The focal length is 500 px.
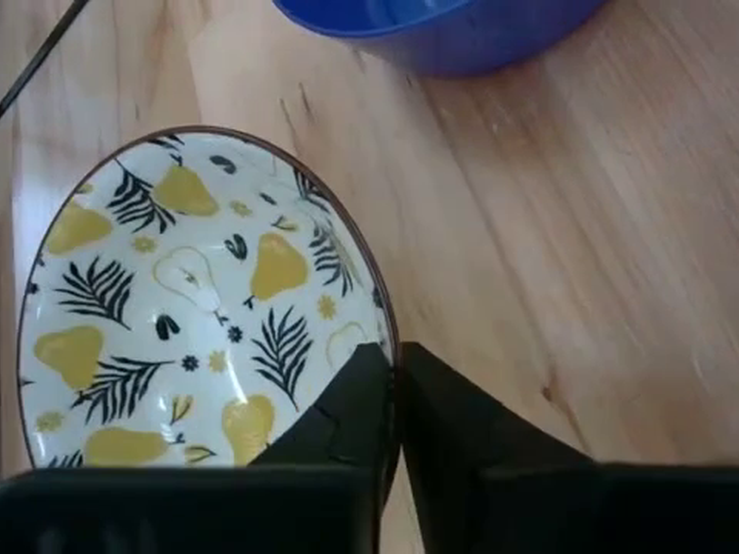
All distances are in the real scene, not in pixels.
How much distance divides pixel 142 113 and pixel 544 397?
24.3 cm

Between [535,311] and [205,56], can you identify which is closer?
[535,311]

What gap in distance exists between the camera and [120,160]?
0.138 meters

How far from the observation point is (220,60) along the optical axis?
22.9 centimetres

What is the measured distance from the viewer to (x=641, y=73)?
12.7 centimetres

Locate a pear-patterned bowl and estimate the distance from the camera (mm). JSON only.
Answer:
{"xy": [185, 293], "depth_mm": 151}

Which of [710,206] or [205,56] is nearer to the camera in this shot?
[710,206]

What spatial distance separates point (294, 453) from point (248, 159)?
0.088m

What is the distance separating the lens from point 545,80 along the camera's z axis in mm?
140

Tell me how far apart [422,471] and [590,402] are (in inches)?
2.25

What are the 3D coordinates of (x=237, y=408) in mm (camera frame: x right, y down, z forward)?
(-39, 39, 145)

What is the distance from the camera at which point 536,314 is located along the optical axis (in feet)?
0.431

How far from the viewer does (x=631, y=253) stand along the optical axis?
0.122m

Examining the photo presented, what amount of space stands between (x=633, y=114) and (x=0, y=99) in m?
0.458

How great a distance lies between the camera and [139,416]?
144mm

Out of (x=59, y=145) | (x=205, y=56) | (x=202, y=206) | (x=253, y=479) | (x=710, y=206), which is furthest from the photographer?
(x=59, y=145)

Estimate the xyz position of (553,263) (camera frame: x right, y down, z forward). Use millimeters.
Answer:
(48, -3, 131)

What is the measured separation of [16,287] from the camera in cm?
31.7
